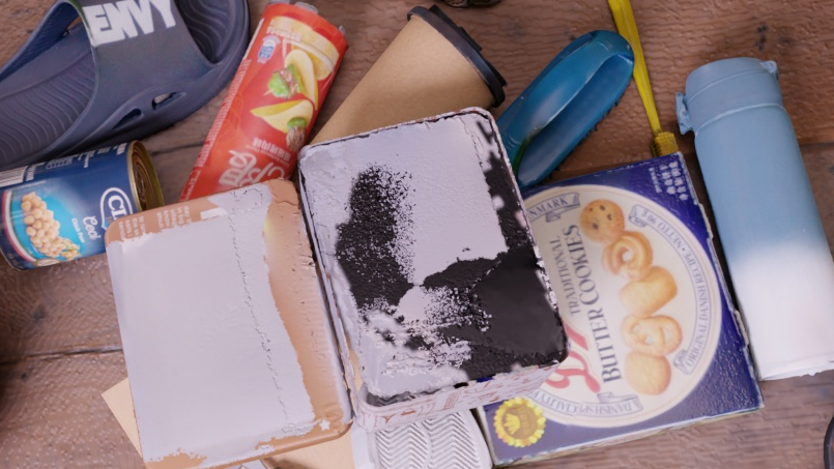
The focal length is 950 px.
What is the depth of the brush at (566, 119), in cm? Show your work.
Edges: (627, 40), (510, 160)
True span across the line of sight ≈ 11.8 cm
Span in pixels = sqrt((627 - 510)^2 + (160 - 40)^2) = 168 px
Depth = focal length * true span / span in pixels = 950 * 11.8 / 168 = 66.7 cm
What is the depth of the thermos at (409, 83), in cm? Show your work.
Edges: (313, 138), (504, 99)
True span across the line of sight ≈ 13.9 cm
Span in pixels = sqrt((504 - 313)^2 + (138 - 99)^2) = 195 px
Depth = focal length * true span / span in pixels = 950 * 13.9 / 195 = 67.7 cm
